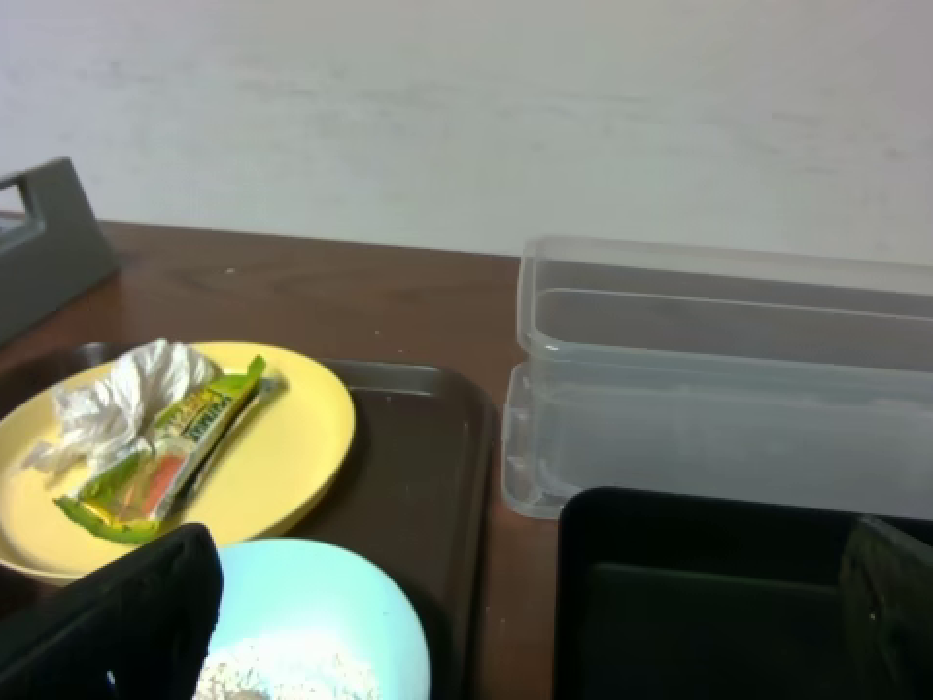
From the wrist camera's view, which side of the snack wrapper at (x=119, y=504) faces away from the gripper: left or right? left
From the camera's view, if the gripper moved a little leftward, would the space between it and the snack wrapper get smaller or larger? smaller
